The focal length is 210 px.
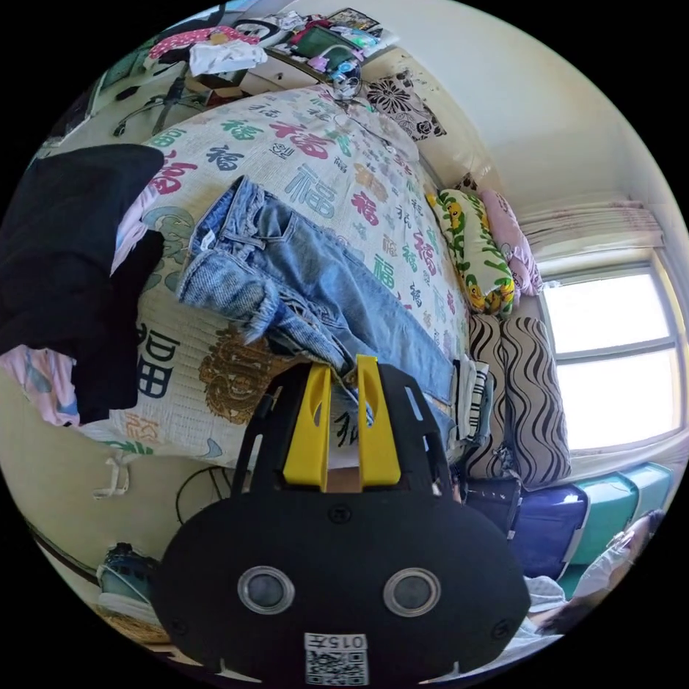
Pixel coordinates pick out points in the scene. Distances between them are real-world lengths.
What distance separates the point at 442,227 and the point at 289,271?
120.1 cm

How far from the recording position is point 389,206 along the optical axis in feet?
2.183

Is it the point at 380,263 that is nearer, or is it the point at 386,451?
the point at 386,451

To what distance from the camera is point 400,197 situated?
2.511ft

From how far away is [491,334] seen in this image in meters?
1.086

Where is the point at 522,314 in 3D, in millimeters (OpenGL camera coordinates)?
(1220, 219, -1096)

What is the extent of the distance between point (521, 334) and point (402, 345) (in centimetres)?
103.0

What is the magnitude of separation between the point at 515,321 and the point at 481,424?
2.535ft

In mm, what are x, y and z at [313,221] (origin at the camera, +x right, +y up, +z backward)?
(-68, 271, -409)

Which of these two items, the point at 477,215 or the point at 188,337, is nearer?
the point at 188,337

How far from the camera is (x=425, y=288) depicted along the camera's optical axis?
730 mm

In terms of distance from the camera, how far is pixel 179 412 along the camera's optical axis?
0.673 ft

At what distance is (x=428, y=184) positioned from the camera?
1.174 meters

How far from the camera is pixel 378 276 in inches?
20.99

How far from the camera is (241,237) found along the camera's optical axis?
277mm

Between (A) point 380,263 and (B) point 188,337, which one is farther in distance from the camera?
(A) point 380,263

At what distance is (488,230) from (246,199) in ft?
4.685

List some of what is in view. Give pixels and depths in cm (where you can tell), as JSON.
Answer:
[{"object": "blue jeans", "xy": [321, 285], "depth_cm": 32.2}, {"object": "printed bed quilt", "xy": [321, 151]}]
